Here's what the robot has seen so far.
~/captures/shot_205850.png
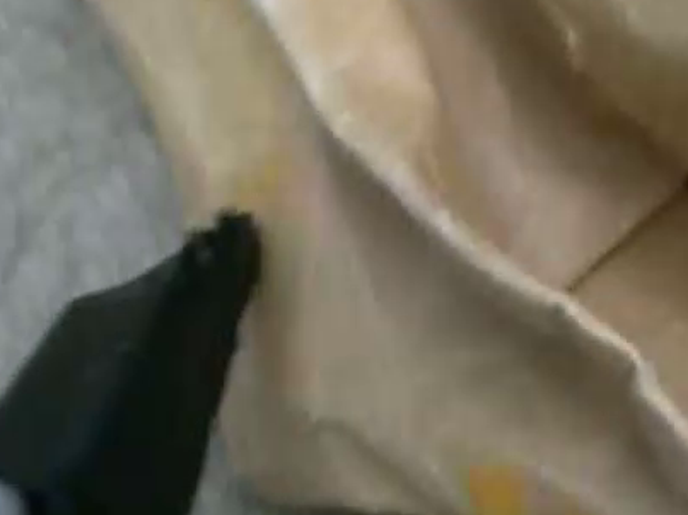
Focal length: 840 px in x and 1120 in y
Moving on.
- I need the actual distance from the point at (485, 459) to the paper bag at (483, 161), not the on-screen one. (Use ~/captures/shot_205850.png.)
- 3.7 centimeters
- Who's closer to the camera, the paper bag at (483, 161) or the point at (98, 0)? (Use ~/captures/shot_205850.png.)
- the paper bag at (483, 161)
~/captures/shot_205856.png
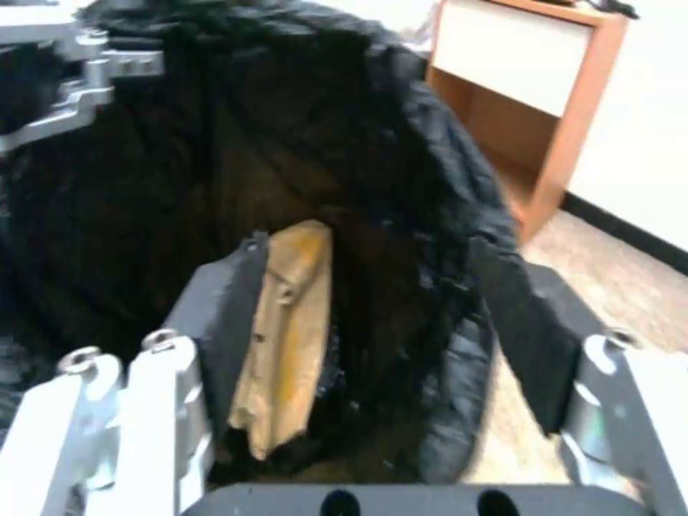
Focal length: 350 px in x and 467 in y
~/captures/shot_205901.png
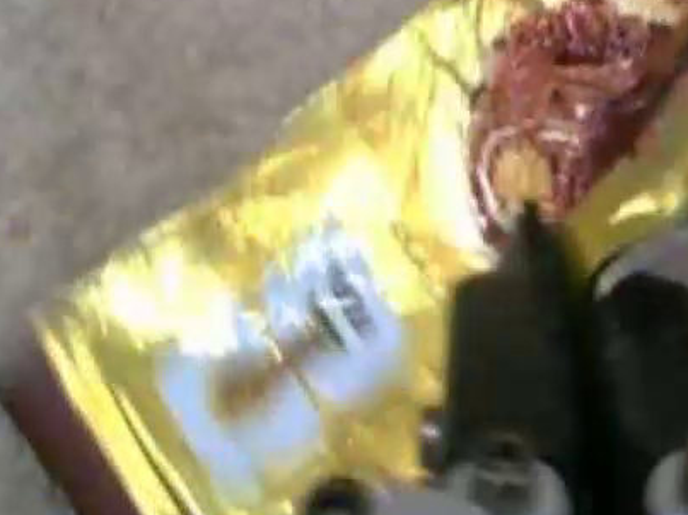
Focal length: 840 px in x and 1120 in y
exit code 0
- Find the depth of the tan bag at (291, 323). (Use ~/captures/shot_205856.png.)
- 36.7 centimeters
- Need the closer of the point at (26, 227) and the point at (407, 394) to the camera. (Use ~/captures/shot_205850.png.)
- the point at (407, 394)
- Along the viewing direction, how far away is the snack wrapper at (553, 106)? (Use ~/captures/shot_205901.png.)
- 13.0 centimeters
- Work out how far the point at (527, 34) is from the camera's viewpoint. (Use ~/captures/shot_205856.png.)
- 81.9 centimeters
